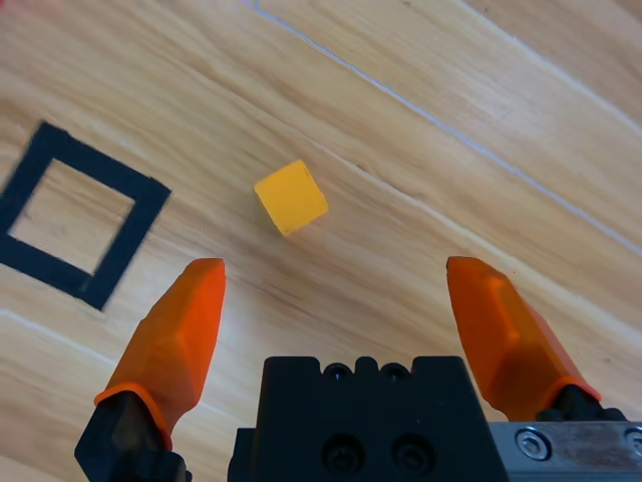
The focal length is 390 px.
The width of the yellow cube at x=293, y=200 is 38mm.
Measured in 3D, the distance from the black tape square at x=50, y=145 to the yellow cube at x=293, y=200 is 181mm.
